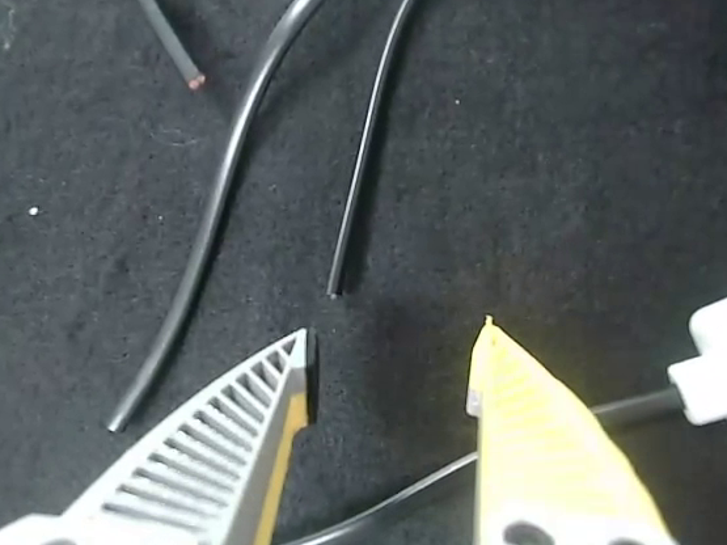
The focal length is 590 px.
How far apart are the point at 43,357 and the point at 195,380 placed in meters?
0.04

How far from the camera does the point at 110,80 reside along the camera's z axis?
0.14 metres

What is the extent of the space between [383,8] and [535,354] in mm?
83

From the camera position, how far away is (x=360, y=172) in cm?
13.1

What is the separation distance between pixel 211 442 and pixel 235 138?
72 millimetres

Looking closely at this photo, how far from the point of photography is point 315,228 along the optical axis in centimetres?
13.6

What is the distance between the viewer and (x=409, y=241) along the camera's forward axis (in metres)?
0.13

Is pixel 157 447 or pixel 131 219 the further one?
pixel 131 219

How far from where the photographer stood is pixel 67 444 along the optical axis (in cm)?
14.8

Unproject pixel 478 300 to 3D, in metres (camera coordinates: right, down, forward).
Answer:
(0.025, 0.006, 0.130)

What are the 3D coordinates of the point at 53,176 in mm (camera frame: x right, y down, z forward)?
(-78, -24, 147)

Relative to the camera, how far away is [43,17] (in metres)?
0.15

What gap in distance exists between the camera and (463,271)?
13.1 centimetres

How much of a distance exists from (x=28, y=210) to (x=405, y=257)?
97mm

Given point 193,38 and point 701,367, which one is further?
point 193,38

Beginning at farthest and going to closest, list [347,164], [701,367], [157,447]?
[347,164]
[701,367]
[157,447]

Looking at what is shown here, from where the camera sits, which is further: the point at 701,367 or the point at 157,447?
the point at 701,367

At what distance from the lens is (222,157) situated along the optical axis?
5.40 inches

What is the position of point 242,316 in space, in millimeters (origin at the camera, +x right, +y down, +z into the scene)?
(-28, 10, 139)

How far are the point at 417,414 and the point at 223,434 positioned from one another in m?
0.05

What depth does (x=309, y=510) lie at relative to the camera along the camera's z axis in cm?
13.7

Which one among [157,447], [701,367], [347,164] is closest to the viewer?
[157,447]
